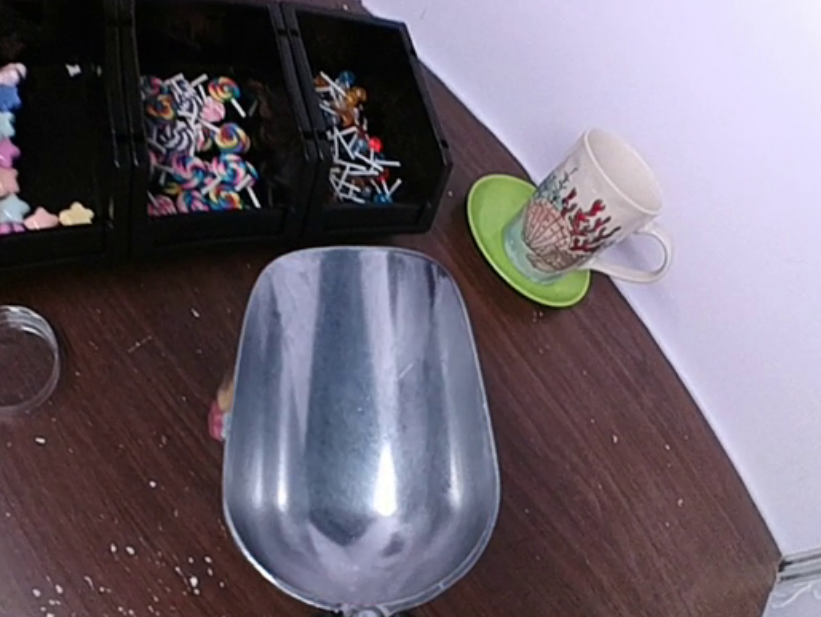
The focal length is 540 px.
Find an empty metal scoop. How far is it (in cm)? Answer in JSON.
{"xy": [361, 411], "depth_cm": 13.2}
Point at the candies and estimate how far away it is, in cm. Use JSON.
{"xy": [195, 120], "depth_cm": 36.5}
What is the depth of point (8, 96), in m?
0.291
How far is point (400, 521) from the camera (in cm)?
11.7
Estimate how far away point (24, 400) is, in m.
0.281
